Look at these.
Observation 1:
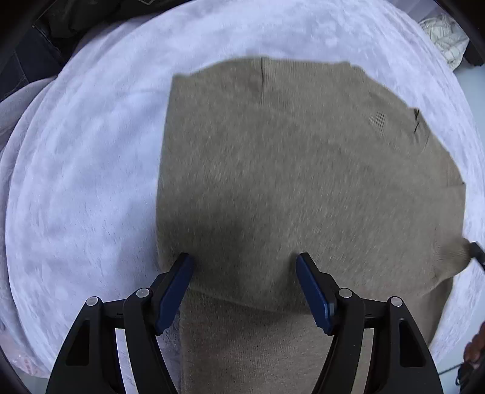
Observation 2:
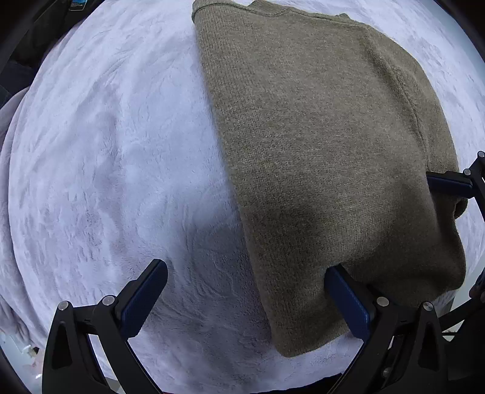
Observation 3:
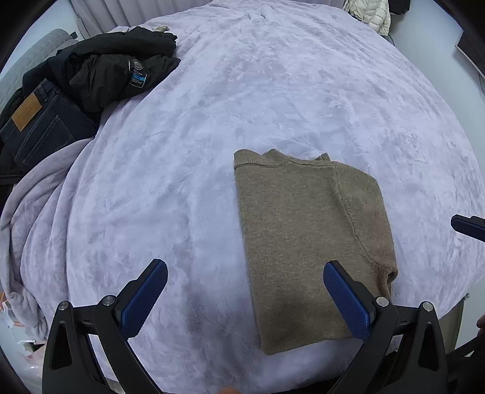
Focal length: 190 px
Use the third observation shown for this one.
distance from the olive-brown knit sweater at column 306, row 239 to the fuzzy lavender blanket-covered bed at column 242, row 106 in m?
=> Approximately 0.264 meters.
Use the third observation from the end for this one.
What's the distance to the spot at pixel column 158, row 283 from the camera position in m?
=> Approximately 0.081 meters.
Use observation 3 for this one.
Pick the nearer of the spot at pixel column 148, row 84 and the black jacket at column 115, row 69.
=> The black jacket at column 115, row 69.
